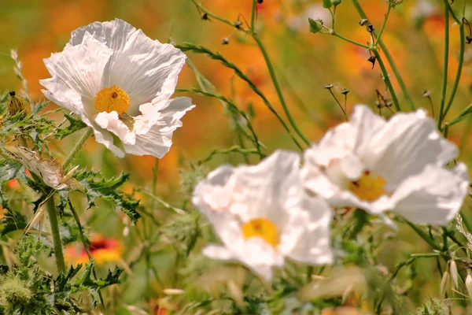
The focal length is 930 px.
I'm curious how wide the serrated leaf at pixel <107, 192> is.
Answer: About 3 centimeters
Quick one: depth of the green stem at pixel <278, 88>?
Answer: About 61 centimeters
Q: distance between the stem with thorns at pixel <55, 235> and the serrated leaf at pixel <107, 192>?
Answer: About 4 centimeters
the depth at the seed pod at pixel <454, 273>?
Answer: About 50 centimeters
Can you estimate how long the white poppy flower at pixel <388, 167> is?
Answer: About 8 centimeters
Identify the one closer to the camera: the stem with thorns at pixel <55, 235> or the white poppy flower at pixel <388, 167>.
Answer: The white poppy flower
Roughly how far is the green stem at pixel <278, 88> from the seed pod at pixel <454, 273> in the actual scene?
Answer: About 18 centimeters
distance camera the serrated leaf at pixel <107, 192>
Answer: About 53 centimeters
